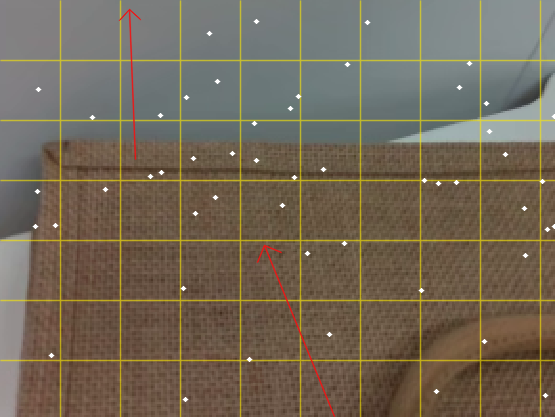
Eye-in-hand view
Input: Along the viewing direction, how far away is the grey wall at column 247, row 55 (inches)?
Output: 9.7
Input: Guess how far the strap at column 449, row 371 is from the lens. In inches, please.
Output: 8.3
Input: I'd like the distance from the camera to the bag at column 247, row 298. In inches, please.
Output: 8.7
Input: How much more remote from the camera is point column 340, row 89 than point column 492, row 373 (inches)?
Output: 2.4
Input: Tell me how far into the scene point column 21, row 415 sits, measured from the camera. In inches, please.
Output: 7.4
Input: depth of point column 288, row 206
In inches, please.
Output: 9.5
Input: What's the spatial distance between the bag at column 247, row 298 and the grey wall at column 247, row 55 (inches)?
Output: 3.8
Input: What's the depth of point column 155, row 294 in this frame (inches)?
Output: 8.5
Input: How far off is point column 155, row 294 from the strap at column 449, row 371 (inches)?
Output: 4.1
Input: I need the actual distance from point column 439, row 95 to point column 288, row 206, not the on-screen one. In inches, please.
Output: 4.5
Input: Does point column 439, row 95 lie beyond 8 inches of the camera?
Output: yes
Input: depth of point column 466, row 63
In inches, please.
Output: 11.7
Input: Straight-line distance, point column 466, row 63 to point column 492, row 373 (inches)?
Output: 5.8
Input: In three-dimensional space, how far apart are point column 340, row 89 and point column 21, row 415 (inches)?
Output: 7.2
